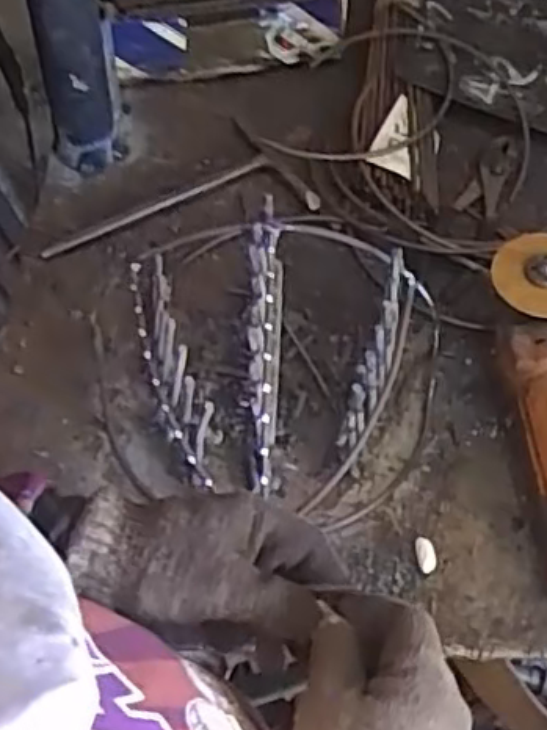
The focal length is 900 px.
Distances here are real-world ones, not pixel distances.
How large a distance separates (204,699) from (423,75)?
587 millimetres

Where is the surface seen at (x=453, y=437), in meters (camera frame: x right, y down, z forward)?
(0.130, 0.053, 0.635)

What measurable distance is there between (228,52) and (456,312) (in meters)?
0.335

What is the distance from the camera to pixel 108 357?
0.668m

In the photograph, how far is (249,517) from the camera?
492 millimetres

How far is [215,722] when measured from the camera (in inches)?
15.93

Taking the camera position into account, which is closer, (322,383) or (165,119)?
(322,383)

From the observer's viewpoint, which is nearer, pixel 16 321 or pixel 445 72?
pixel 16 321

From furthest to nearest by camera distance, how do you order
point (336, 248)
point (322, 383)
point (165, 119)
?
1. point (165, 119)
2. point (336, 248)
3. point (322, 383)

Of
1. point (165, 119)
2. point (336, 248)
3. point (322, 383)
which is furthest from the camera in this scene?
point (165, 119)

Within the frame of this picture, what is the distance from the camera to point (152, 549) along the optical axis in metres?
0.469

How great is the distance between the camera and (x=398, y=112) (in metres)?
0.780

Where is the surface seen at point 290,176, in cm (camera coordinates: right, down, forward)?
(1.6, -16.0, 77.2)

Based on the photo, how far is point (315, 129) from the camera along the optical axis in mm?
814

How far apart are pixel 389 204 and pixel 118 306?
0.238 metres

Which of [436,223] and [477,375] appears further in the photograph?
[436,223]

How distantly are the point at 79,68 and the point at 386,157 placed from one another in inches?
9.70

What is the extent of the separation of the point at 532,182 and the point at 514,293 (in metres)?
0.217

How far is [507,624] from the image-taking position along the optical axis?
0.551m

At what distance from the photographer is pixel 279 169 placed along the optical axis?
0.774 metres

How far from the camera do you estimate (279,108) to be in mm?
831

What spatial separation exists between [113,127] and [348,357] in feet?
0.972

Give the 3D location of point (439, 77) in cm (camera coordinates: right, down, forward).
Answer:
(15.0, -25.7, 79.9)
